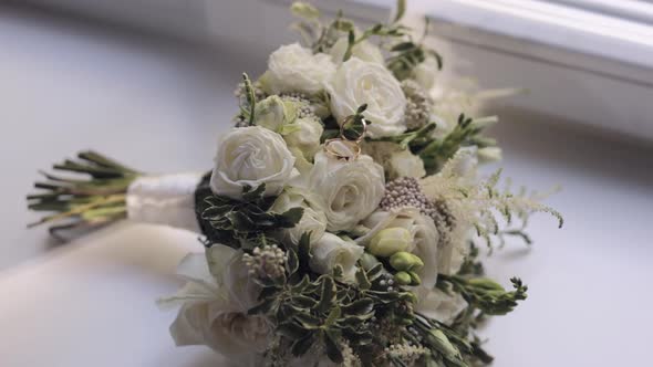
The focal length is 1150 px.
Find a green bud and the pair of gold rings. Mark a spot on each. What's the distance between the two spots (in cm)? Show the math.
Green bud: at (275, 113), depth ≈ 72.4 cm
Pair of gold rings: at (346, 143), depth ≈ 73.7 cm
Difference across the image ≈ 4.9 cm
Depth difference = 73.7 − 72.4 = 1.3 cm
Distance = √(difference across the image² + depth difference²) = √(4.9² + 1.3²) = 5.1 cm
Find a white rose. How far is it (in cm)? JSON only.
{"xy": [218, 304], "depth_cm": 75.5}
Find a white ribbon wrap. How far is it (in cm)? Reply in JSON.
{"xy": [164, 200], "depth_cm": 92.4}
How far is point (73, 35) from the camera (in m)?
1.201
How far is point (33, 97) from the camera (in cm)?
109.6
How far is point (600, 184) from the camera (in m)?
0.986
